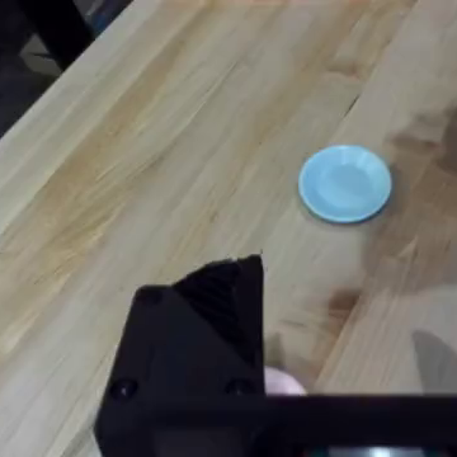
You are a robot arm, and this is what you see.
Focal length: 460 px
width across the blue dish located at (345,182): 7.9 centimetres
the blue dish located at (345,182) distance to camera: 41.0 centimetres
